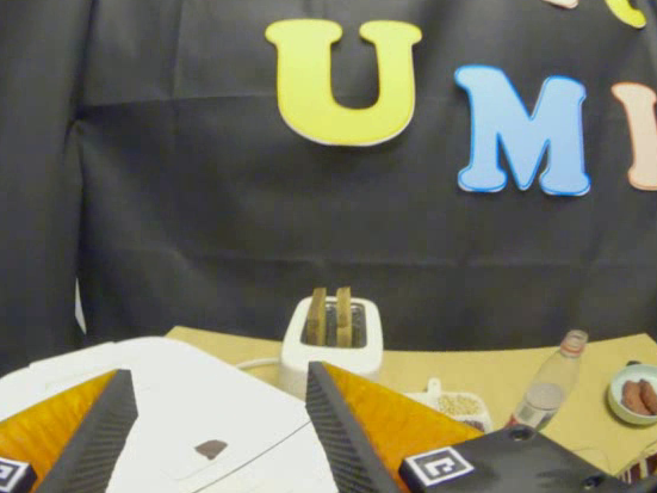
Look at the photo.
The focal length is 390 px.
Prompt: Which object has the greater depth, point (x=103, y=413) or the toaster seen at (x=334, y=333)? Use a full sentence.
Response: Between point (x=103, y=413) and the toaster seen at (x=334, y=333), the object deeper in the scene is the toaster seen at (x=334, y=333).

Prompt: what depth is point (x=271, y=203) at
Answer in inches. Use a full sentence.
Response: The depth of point (x=271, y=203) is 32.6 inches.

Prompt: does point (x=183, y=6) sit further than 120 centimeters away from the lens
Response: no

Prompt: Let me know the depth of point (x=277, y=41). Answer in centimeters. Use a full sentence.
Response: From where the picture was taken, point (x=277, y=41) is about 75.9 centimeters away.

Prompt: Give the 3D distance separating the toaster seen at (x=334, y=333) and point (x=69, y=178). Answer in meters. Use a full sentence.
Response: A string stretched from the toaster seen at (x=334, y=333) to point (x=69, y=178) would measure 0.822 meters.

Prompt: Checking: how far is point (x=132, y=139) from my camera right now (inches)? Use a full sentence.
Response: Measured from the camera, point (x=132, y=139) is 32.3 inches away.

